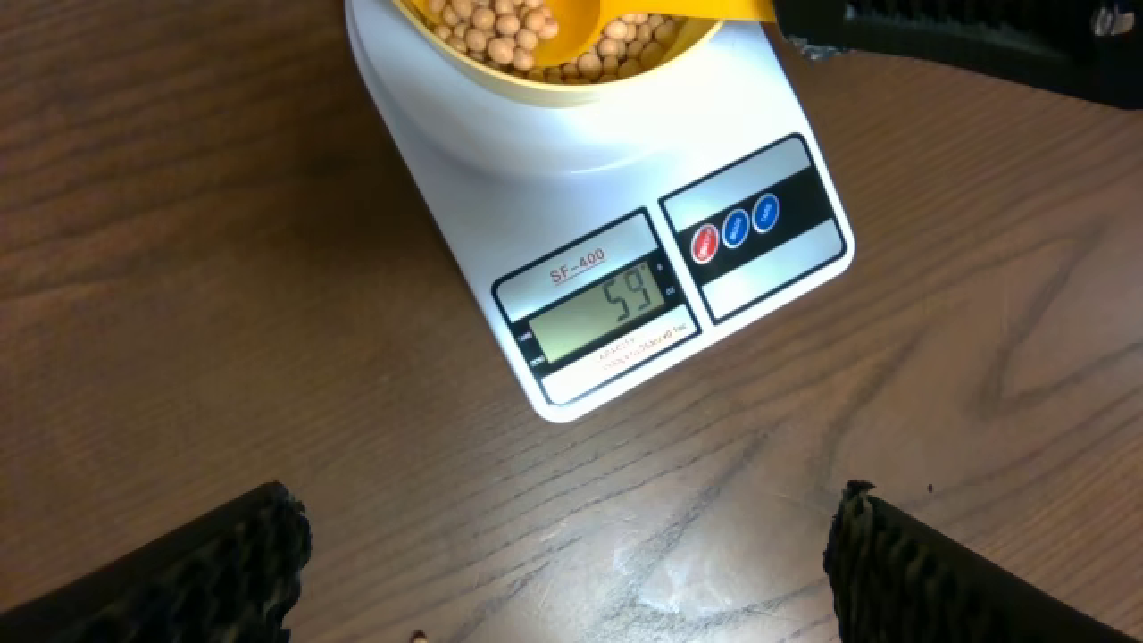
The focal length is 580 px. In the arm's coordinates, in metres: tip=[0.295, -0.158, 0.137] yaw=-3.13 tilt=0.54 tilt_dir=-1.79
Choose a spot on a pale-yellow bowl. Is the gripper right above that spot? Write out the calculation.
Pale-yellow bowl: pixel (533, 91)
Where the gripper would land: (525, 429)
Gap right in the picture ≈ -0.003 m
Gap up in the picture ≈ 0.114 m
Picture right, in the arm's axes = (cos(yaw), sin(yaw)) = (cos(-3.13), sin(-3.13)) = (-1.000, -0.012)
Picture up, in the arm's axes = (-sin(yaw), cos(yaw)) = (0.012, -1.000)
Move = gap right · picture right + gap up · picture up = -0.003 · (-1.000, -0.012) + 0.114 · (0.012, -1.000) = (0.004, -0.114) m
Goal = tip + move = (0.295, -0.158) + (0.004, -0.114) = (0.299, -0.272) m
Length of the move = √(0.004² + (-0.114)²) = 0.114 m
Lined up (within 0.02 m)? 0.114 ≥ 0.02, so no
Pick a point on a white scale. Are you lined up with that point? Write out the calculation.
White scale: pixel (636, 208)
Where the gripper would land: (525, 429)
Gap right in the picture ≈ 0.040 m
Gap up in the picture ≈ 0.088 m
Picture right, in the arm's axes = (cos(yaw), sin(yaw)) = (cos(-3.13), sin(-3.13)) = (-1.000, -0.012)
Picture up, in the arm's axes = (-sin(yaw), cos(yaw)) = (0.012, -1.000)
Move = gap right · picture right + gap up · picture up = 0.040 · (-1.000, -0.012) + 0.088 · (0.012, -1.000) = (-0.039, -0.088) m
Goal = tip + move = (0.295, -0.158) + (-0.039, -0.088) = (0.256, -0.246) m
Length of the move = √((-0.039)² + (-0.088)²) = 0.096 m
Lined up (within 0.02 m)? 0.096 ≥ 0.02, so no
